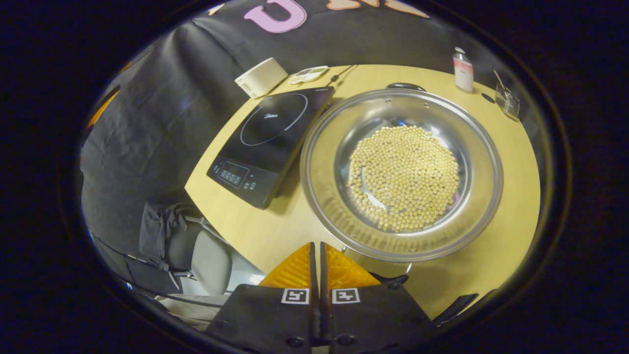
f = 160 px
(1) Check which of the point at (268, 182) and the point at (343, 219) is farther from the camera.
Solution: The point at (268, 182)
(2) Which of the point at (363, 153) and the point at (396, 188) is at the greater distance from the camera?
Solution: The point at (363, 153)
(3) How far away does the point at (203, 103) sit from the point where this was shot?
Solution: 56.6 cm
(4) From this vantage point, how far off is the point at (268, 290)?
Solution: 6.1 cm
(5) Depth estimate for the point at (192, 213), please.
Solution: 77.0 cm
